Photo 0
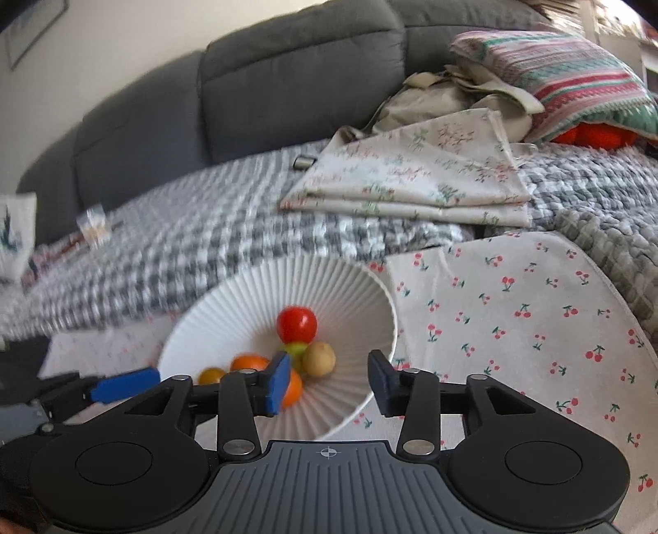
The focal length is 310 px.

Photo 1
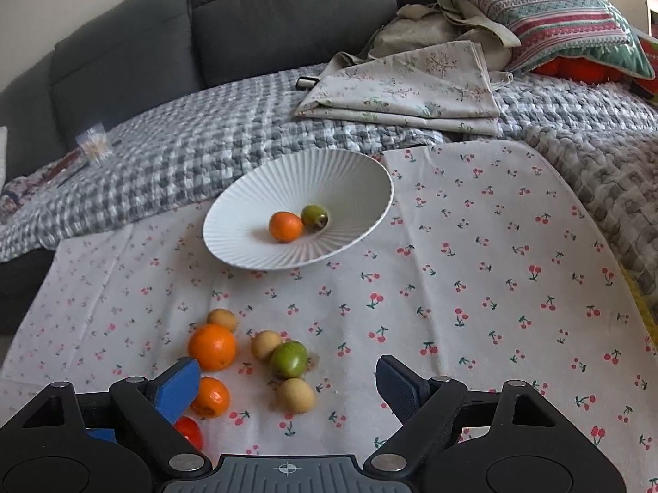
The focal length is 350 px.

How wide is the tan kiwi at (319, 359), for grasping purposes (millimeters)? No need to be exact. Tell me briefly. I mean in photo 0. Somewhere near 26 mm.
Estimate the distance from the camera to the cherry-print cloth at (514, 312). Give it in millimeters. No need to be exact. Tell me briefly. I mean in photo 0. Maybe 231 mm.
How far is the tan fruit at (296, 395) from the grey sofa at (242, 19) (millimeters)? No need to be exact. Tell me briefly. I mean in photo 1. About 936 mm.
